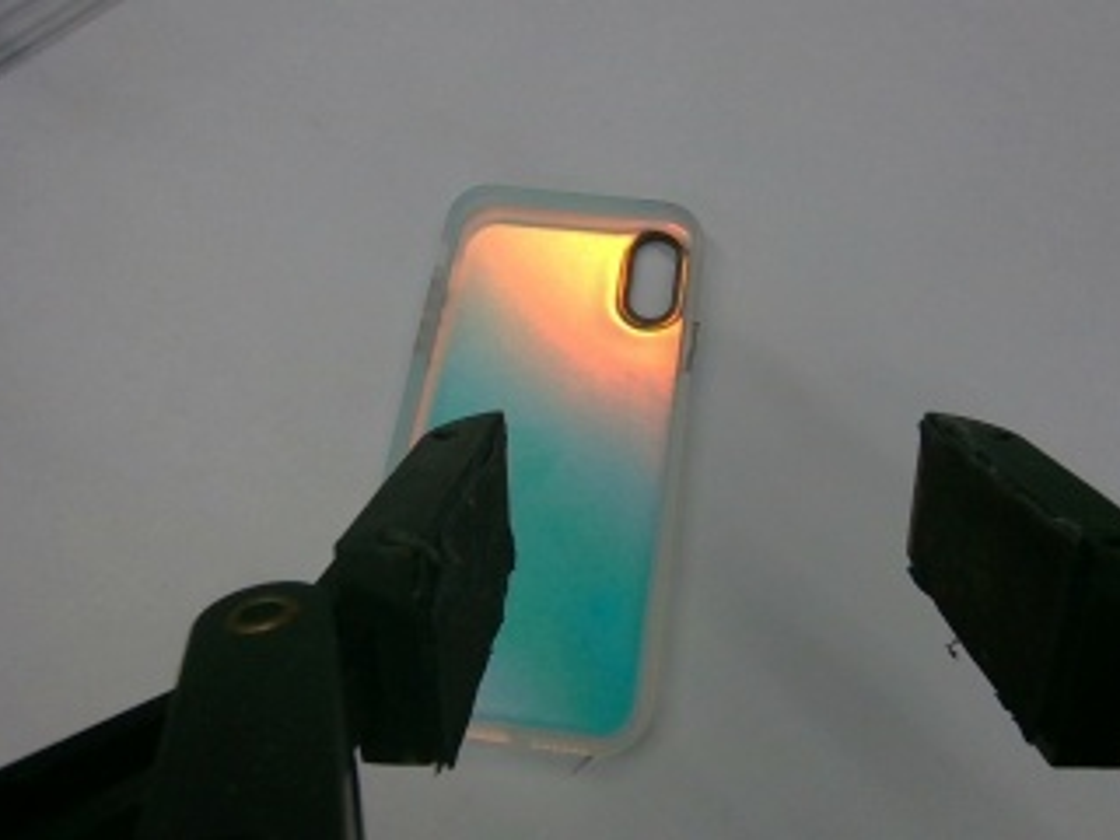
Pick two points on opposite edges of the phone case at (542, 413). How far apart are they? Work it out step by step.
True size ≈ 15.0 cm
Edges: (509, 739), (565, 196)
Size in the image = √((565 - 509)² + (739 - 196)²) = 546 px
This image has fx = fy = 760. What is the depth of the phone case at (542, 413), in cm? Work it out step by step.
Distance = focal length × true size / size in the image = 760 × 15.0 / 546 = 20.9 cm
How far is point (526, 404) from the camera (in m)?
0.205
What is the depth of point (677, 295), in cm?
21.7
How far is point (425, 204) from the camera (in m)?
0.226
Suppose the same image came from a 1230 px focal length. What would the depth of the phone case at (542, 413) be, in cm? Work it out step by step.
Distance = focal length × true size / size in the image = 1230 × 15.0 / 546 = 33.8 cm
